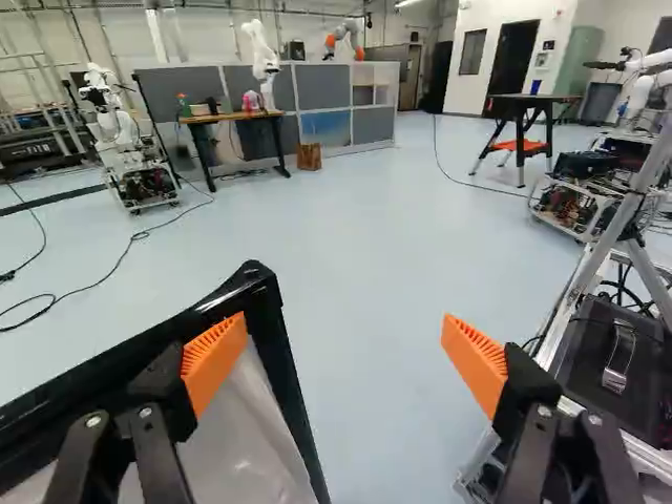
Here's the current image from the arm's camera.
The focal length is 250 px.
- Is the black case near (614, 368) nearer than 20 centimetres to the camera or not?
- No
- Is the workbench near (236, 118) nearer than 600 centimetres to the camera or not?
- Yes
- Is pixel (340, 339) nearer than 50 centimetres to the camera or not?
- No
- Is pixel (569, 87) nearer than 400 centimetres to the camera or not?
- No
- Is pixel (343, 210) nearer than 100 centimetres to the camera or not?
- No
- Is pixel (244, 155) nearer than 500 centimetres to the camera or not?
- Yes
